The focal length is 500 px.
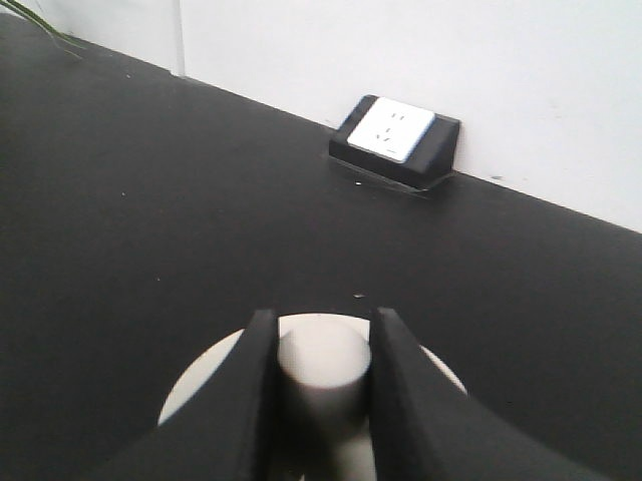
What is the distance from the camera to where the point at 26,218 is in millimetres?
500

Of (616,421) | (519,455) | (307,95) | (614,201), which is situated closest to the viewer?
(519,455)

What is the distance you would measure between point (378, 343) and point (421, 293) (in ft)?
1.110

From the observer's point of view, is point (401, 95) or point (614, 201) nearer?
point (614, 201)

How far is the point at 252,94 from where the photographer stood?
0.861 m

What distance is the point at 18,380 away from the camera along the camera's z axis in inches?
13.04

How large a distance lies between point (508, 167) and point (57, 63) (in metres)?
0.857

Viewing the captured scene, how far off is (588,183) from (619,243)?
0.253 ft

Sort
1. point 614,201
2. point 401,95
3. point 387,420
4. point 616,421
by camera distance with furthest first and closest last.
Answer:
point 401,95
point 614,201
point 616,421
point 387,420

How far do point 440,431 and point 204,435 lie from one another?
0.119ft

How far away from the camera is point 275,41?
2.563ft

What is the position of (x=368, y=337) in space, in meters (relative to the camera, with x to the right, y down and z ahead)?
(0.012, 0.027, 0.119)

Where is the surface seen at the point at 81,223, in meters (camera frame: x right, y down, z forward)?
(-0.238, 0.000, 0.498)

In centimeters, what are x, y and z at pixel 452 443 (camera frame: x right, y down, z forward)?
(1.9, 3.1, 7.1)

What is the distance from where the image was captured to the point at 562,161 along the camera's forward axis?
57.6cm

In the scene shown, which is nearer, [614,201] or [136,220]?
[136,220]

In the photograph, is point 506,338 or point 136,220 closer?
point 506,338

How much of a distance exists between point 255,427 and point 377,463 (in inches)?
1.32

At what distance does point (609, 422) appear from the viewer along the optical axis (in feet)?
1.082

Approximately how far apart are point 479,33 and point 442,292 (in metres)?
0.324

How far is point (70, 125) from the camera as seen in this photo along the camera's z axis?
2.349ft

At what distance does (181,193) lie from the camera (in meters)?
0.565

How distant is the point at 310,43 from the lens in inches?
29.12
